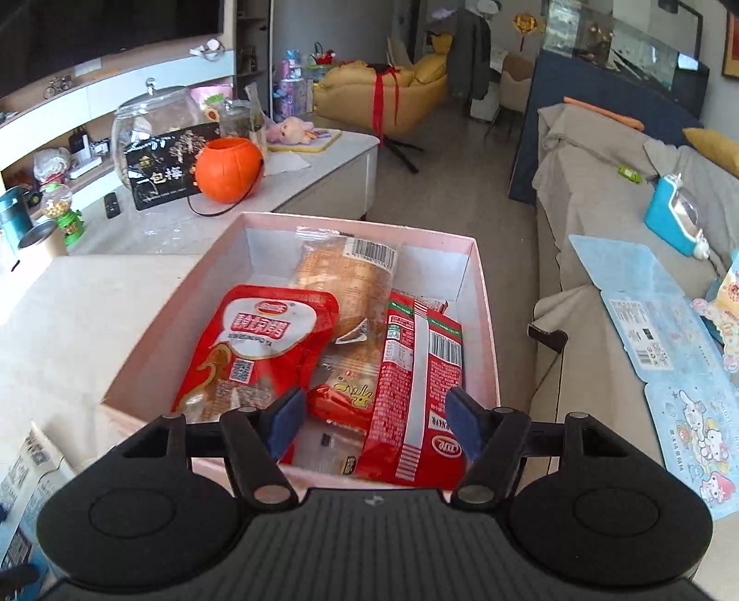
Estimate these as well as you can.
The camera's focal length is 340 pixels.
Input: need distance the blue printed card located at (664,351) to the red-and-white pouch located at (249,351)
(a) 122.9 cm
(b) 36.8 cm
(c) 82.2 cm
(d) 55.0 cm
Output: (d)
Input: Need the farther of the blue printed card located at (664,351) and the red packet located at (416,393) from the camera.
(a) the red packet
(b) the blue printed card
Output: (b)
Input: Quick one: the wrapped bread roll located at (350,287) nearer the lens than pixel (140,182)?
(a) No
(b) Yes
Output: (b)
